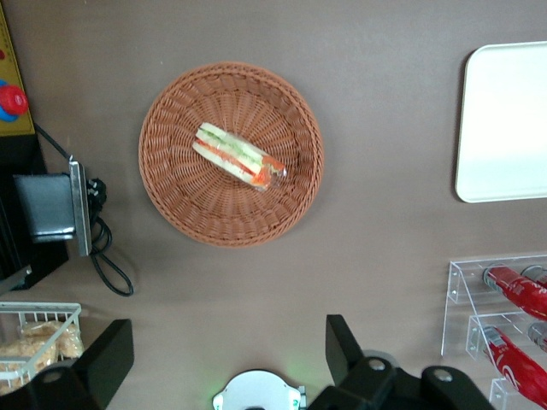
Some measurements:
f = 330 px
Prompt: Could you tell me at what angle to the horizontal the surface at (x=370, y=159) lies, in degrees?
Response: 0

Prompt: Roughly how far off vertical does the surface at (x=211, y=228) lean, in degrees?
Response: 39

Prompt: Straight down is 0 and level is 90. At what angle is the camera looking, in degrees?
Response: 15

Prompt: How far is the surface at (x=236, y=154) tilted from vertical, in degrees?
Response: 48

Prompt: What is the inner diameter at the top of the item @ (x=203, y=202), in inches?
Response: 11

